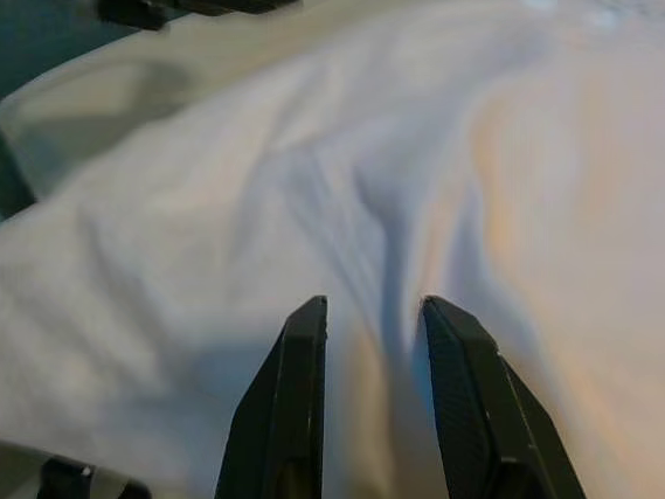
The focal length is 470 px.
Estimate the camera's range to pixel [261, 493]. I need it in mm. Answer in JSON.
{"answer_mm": 63}

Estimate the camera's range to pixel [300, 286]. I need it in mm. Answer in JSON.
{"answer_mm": 137}

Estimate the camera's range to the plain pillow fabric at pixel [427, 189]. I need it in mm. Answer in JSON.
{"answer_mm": 138}

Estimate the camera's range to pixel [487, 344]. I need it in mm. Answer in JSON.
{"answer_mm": 86}

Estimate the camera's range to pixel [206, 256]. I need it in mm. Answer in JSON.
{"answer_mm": 157}

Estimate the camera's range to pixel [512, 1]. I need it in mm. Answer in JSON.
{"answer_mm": 246}

